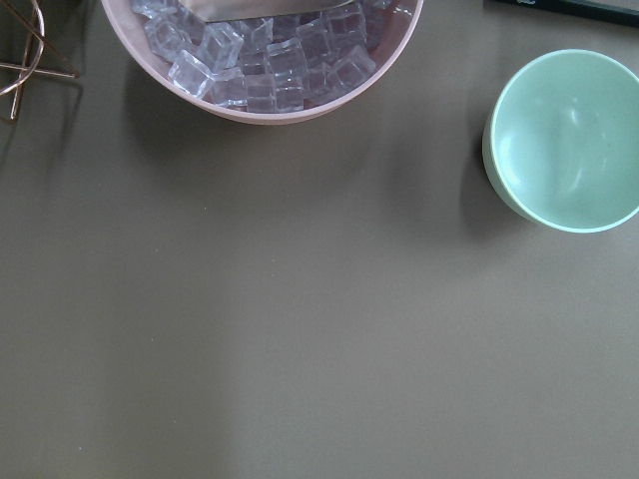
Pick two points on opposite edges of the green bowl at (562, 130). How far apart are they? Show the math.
Actual size: about 12.9 cm
Opposite edges: (560, 51), (560, 229)
Size in pixels = 229 - 51 = 178 px
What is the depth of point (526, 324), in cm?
38.0
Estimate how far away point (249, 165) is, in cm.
36.5
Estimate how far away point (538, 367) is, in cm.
37.9
